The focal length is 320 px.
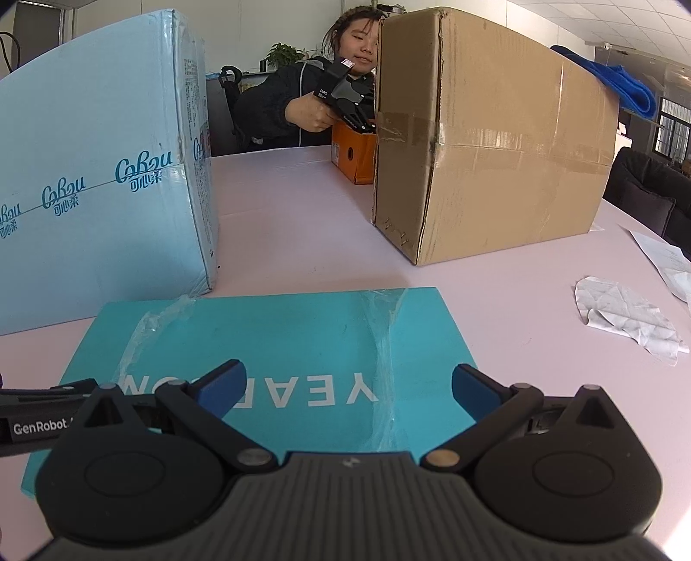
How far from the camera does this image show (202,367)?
193 mm

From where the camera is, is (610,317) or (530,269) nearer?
(610,317)

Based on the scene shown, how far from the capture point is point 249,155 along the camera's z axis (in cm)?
80.1

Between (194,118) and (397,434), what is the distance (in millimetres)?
295

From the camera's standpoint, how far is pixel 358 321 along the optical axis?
0.235 meters

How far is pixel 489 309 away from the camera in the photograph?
300 millimetres

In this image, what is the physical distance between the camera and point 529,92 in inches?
10.51

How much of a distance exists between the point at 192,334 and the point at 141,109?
0.184 meters

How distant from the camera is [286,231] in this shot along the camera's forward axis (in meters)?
0.423

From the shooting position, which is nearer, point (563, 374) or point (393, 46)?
point (563, 374)

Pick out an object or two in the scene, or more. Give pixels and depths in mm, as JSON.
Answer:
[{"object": "brown cardboard box", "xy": [488, 133], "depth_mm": 279}, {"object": "orange box", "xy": [352, 153], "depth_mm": 587}, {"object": "flat teal box", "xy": [276, 340], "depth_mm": 217}]

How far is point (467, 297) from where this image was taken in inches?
12.37

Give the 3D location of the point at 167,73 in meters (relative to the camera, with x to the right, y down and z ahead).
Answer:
(-0.140, -0.165, 0.178)

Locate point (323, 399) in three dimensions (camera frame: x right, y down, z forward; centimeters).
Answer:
(-1.4, 6.6, 17.9)

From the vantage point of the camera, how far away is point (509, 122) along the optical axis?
280mm

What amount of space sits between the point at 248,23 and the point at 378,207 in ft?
12.234

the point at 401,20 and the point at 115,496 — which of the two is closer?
the point at 115,496

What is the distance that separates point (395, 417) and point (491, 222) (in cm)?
28.1
